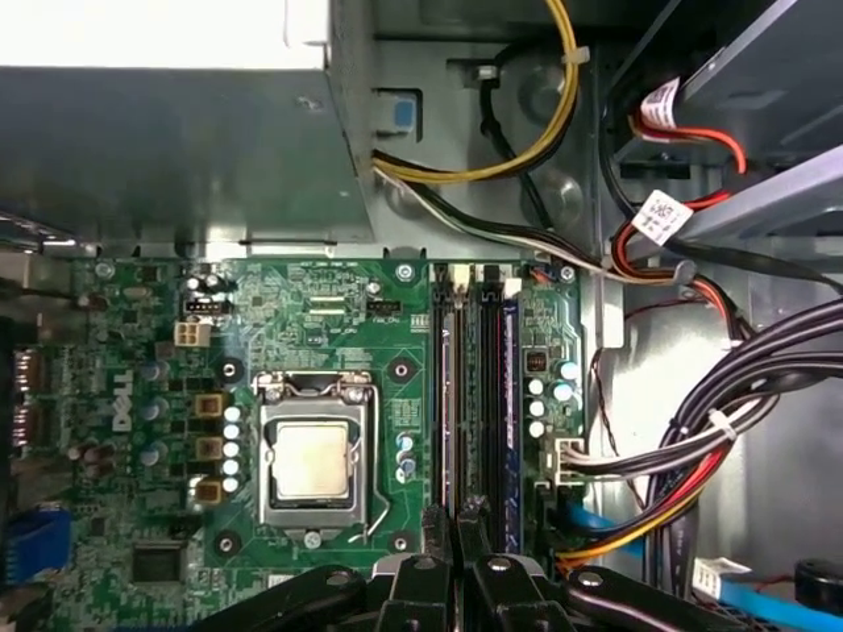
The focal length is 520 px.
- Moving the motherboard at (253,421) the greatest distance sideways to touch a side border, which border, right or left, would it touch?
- Right.
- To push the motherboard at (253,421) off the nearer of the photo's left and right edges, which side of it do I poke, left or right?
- Right.
